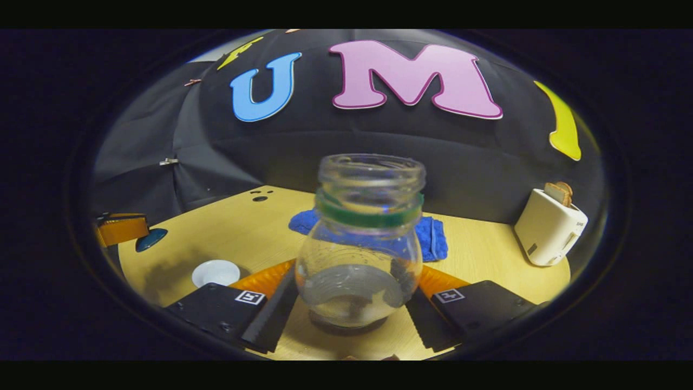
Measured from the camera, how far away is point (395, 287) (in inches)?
3.48

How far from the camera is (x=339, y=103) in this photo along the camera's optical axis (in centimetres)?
39.7

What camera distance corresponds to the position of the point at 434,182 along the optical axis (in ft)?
1.403

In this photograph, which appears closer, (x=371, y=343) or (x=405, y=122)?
(x=371, y=343)

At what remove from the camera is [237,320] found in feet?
0.174

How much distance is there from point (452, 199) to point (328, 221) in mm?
464

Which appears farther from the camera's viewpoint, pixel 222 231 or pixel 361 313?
pixel 222 231

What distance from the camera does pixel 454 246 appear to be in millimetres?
307

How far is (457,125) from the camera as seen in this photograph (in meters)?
0.317

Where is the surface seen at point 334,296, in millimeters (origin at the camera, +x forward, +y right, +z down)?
(88, -4, 53)

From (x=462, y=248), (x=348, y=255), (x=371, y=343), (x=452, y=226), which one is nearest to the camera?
(x=348, y=255)

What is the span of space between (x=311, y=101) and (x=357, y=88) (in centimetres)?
14.2

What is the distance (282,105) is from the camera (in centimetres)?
44.2

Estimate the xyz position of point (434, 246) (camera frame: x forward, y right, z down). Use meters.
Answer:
(0.291, 0.169, 0.071)

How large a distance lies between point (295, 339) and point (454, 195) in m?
0.503

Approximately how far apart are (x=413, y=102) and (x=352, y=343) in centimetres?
52.9

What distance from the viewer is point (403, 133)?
1.281 feet
